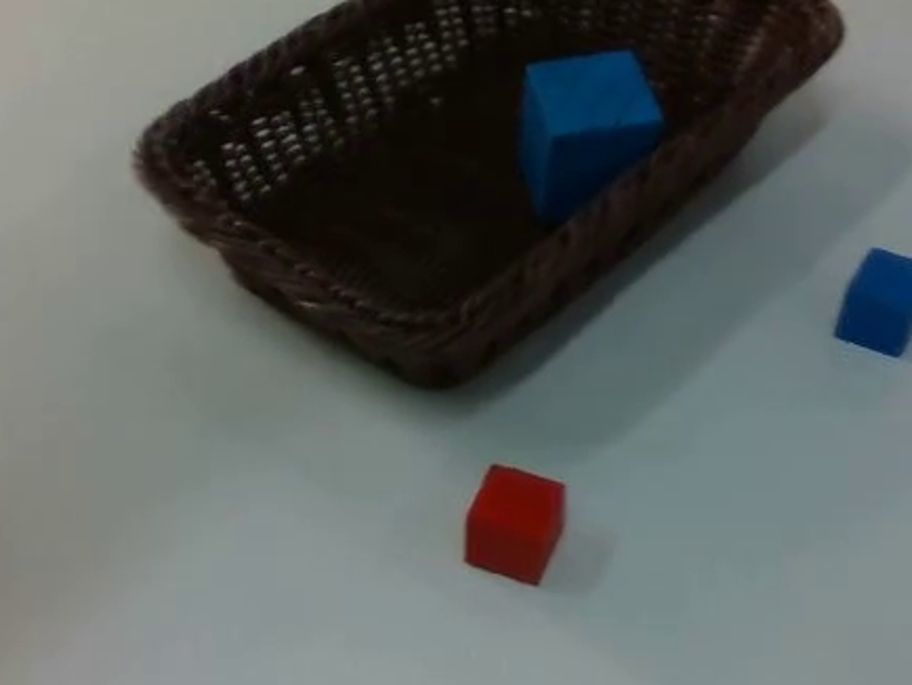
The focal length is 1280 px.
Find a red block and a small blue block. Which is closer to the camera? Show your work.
Red block: pixel (513, 524), depth ≈ 45.6 cm
Small blue block: pixel (887, 301), depth ≈ 52.3 cm
Comparison: 45.6 < 52.3
Closer to the camera: red block
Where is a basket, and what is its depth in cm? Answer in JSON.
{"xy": [309, 276], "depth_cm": 49.9}
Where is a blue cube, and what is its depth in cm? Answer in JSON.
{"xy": [589, 120], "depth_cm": 54.7}
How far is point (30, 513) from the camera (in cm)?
50.7
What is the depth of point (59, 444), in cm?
53.1
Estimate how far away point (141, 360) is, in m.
0.561
